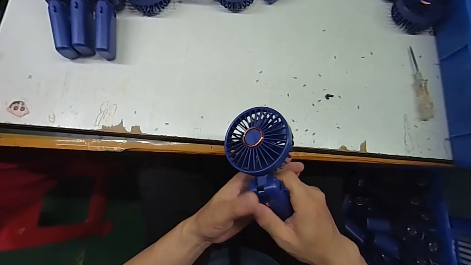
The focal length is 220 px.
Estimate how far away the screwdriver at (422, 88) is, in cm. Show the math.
Edge pixels: (411, 46), (423, 120)
True size parallel to the image plane ≈ 13.6 cm
Size in the image = √((423 - 411)² + (120 - 46)²) = 75 px
Distance from the camera = focal length × true size / size in the image = 220 × 13.6 / 75 = 39.9 cm
